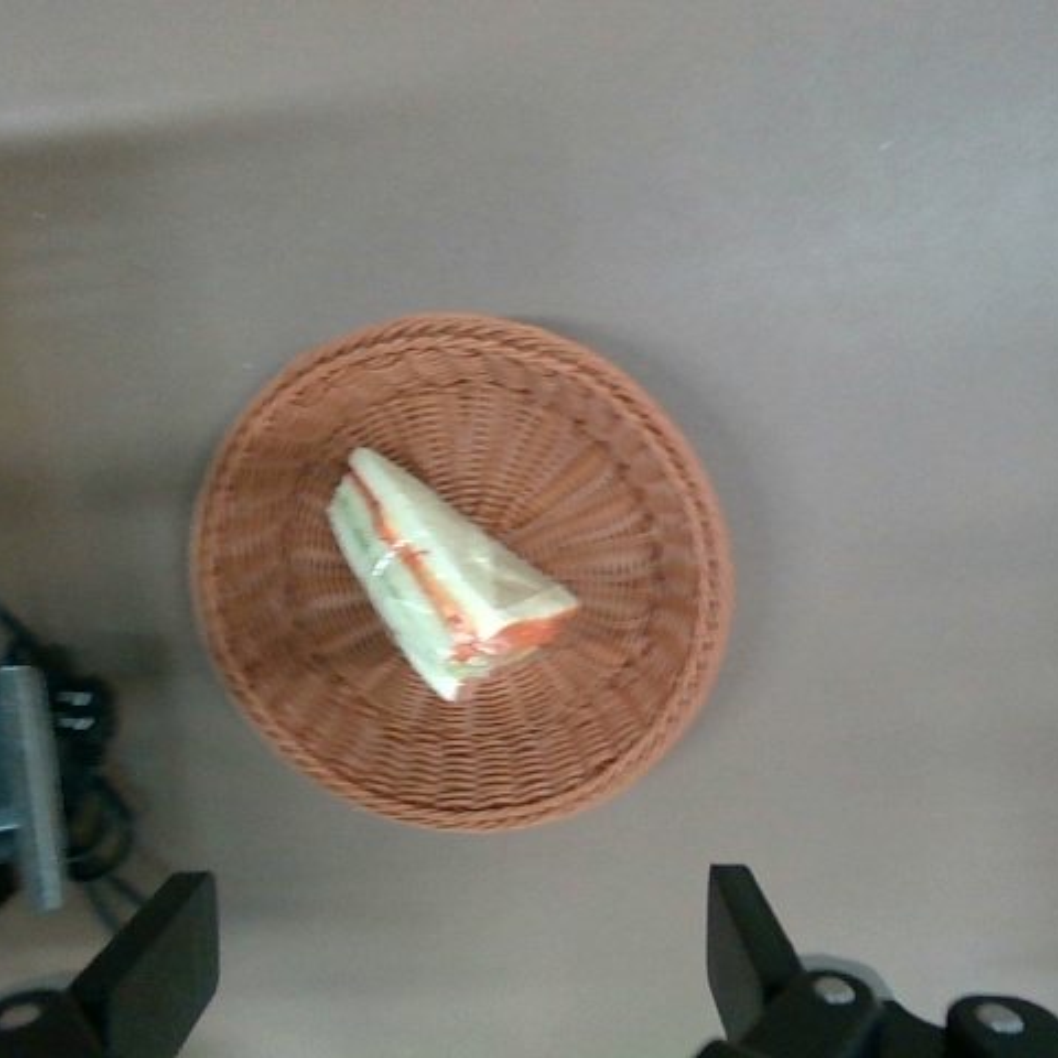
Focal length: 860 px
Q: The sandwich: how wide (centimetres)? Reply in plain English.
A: It's about 7.1 cm across.
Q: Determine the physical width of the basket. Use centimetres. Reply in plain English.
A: 29.4 cm
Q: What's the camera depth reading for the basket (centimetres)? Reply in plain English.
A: It's roughly 46.9 cm from the lens.
